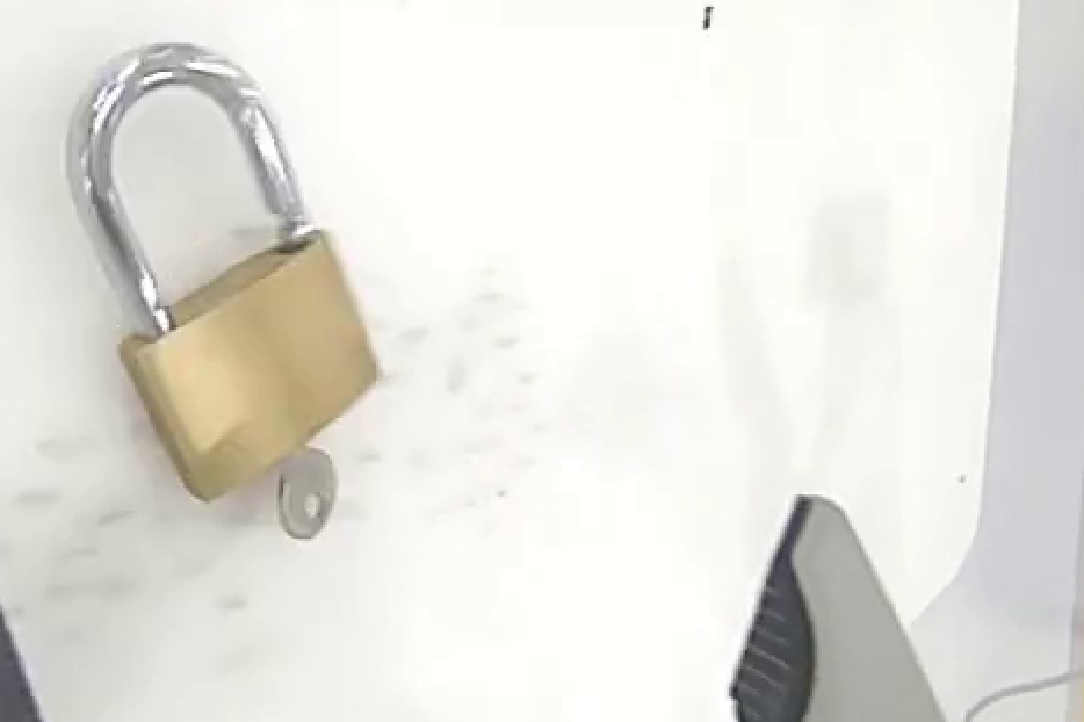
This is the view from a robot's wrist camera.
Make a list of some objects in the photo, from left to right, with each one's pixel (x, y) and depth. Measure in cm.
- brass padlock: [237, 377]; 20.3 cm
- small silver key: [307, 486]; 23.0 cm

